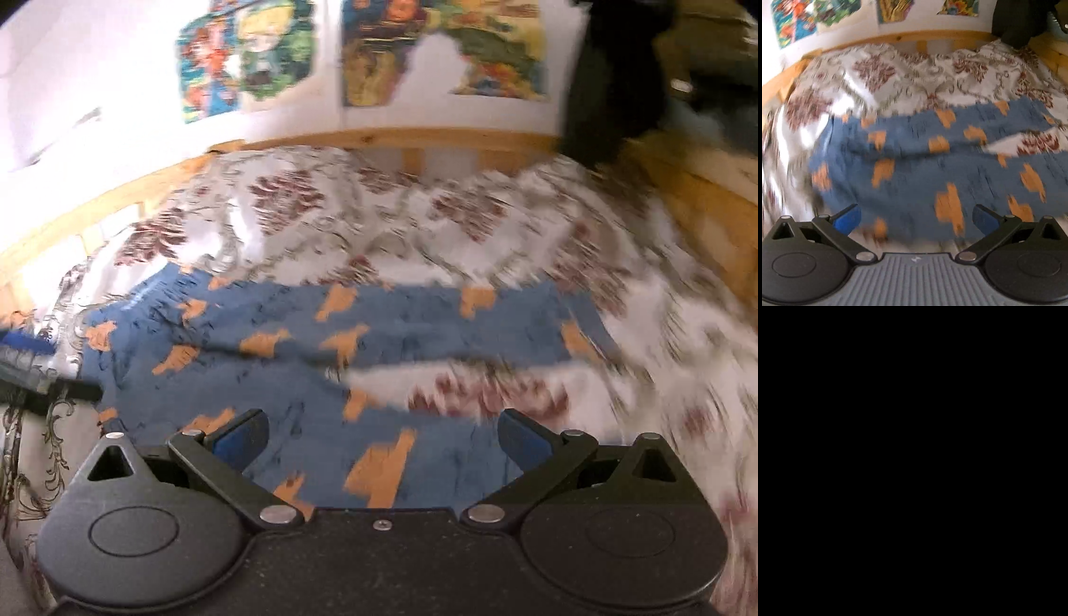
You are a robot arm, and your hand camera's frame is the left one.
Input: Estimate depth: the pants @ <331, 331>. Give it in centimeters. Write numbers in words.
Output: forty-one centimetres
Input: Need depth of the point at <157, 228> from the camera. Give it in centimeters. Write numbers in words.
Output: fifty-three centimetres
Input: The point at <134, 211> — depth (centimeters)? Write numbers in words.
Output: sixty-one centimetres
